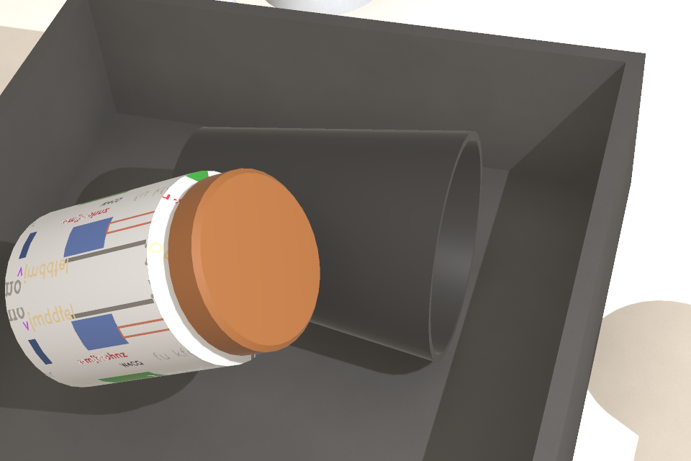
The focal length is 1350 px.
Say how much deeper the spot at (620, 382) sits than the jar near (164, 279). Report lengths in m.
Roughly 0.095 meters.
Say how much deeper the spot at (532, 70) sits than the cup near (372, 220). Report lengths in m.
Roughly 0.082 meters.
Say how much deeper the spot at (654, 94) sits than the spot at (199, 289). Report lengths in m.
Roughly 0.222 meters.
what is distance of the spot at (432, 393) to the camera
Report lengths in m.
0.536 meters from the camera.
